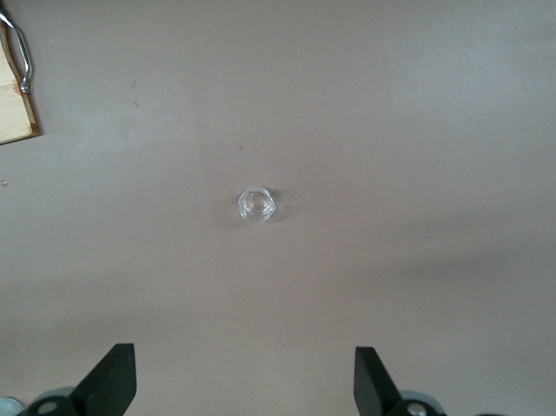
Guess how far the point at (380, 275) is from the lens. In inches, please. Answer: 23.2 in
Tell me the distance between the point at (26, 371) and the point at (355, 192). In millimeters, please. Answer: 630 mm
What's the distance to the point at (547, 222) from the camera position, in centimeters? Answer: 57.0 cm
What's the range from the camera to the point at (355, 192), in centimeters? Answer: 56.9 cm
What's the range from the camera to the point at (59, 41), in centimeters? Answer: 54.3 cm
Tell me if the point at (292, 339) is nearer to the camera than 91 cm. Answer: yes
